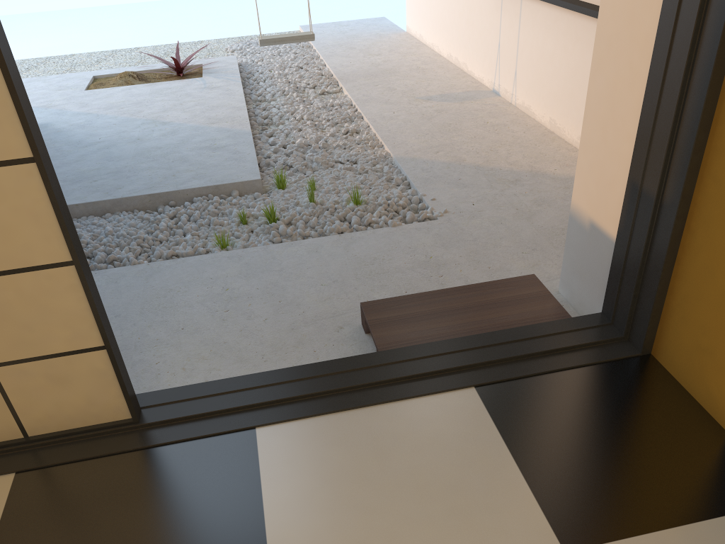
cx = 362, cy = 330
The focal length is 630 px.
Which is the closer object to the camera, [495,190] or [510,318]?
[510,318]

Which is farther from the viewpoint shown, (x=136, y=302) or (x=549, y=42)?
(x=549, y=42)

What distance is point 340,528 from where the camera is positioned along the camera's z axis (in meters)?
1.51

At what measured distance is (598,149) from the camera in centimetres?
207

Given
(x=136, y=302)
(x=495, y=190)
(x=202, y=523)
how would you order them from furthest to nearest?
(x=495, y=190) → (x=136, y=302) → (x=202, y=523)

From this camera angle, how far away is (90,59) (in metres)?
7.03

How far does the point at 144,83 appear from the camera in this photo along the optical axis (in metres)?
5.51

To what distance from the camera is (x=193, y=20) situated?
1272cm

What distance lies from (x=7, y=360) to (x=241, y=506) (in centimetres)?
73

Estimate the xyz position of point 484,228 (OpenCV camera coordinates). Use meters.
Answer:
(0.59, -0.50, 3.02)

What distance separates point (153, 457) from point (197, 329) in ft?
2.68

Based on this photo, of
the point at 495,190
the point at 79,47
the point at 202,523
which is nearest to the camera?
the point at 202,523

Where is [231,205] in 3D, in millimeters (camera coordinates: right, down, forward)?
(-719, -694, 3442)

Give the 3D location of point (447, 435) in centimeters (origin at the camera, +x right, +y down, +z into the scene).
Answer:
(24, 29, 174)

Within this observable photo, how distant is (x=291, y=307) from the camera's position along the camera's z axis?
255 centimetres

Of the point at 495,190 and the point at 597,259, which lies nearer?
the point at 597,259

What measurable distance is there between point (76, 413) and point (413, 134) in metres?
3.08

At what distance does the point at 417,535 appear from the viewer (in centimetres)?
148

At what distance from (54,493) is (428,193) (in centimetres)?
240

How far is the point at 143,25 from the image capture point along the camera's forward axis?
12529mm

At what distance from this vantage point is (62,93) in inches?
214

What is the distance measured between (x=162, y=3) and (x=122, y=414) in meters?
15.9

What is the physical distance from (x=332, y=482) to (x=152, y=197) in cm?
244
